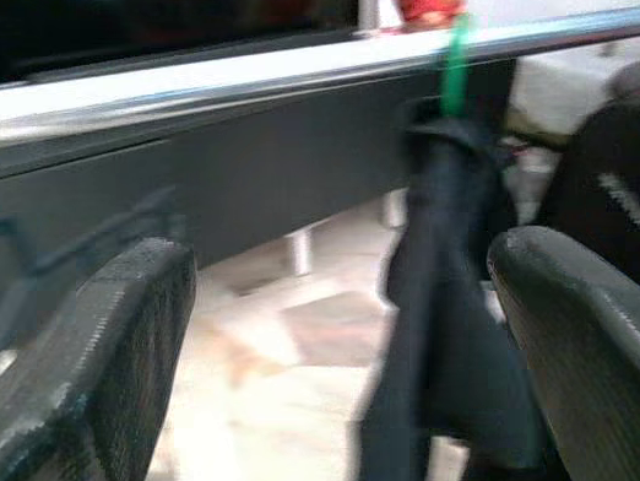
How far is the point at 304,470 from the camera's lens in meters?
0.933

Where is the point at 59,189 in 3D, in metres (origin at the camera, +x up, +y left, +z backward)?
(0.084, 0.433, -0.818)

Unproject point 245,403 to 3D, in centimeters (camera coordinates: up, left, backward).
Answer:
(-33.8, 15.4, -103.7)

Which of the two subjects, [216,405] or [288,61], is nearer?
[288,61]

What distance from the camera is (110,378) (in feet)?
0.202

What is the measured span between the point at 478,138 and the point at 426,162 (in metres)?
0.034

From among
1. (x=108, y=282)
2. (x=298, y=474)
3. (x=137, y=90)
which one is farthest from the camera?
(x=298, y=474)

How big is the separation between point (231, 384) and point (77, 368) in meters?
1.066

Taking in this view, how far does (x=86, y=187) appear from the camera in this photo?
0.840 metres

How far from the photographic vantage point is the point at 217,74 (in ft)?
0.715

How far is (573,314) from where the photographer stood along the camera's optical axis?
2.91 inches

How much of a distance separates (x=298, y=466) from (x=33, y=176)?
0.691 metres

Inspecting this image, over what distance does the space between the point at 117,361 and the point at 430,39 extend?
9.42 inches

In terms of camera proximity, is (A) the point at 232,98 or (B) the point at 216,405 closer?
(A) the point at 232,98

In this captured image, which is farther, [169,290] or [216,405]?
[216,405]

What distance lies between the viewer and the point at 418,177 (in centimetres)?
29.7

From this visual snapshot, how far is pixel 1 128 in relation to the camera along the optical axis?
0.630 feet

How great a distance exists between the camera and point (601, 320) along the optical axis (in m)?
0.068

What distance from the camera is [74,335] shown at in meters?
0.063

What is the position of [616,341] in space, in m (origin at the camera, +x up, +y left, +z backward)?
(-0.013, -0.039, -0.065)

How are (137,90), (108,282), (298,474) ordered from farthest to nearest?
(298,474)
(137,90)
(108,282)

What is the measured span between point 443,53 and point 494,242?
7.17 inches

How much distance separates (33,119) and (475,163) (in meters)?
0.229
